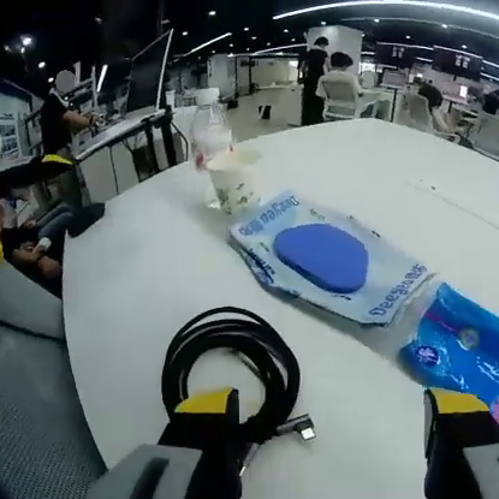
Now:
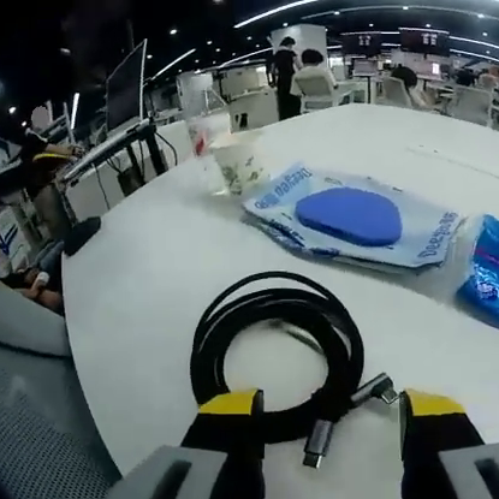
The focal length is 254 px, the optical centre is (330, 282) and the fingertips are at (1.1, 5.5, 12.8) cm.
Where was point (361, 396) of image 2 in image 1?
[285, 428]
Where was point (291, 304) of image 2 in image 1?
[246, 338]
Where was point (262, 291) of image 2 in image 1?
[225, 321]
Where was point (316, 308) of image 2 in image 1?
[266, 346]
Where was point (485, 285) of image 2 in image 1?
[427, 350]
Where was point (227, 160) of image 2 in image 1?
[220, 182]
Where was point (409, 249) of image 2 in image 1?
[365, 302]
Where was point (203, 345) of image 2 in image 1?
[173, 360]
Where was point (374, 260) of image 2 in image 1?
[328, 309]
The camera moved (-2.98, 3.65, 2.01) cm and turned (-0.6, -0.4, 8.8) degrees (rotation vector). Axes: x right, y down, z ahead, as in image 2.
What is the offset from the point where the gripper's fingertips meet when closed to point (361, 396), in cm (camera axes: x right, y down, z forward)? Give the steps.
Match in image 1: (285, 428)
Lens distortion: too large to triangulate
Depth by eye ≈ 12.2 cm
Right of the camera ≈ 1.6 cm
Down from the camera ≈ 5.9 cm
Offset = (right, down, depth) - fingertips = (1.6, 5.9, 12.2) - (1.1, 5.5, 12.8) = (0.5, 0.4, -0.6) cm
Between the fingers? yes
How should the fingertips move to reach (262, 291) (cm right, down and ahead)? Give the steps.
Match in image 1: (225, 321)
Lens distortion: too large to triangulate
Depth by eye ≈ 17.9 cm
Right of the camera = (x - centre x) * depth / focal length = (262 - 330) * 17.9 / 254 = -4.8 cm
Down from the camera = (y - centre y) * depth / focal length = (291 - 282) * 17.9 / 254 = 0.6 cm
Offset = (right, down, depth) - fingertips = (-4.8, 0.6, 17.9) - (1.1, 5.5, 12.8) = (-5.9, -4.9, 5.1) cm
Between the fingers? no
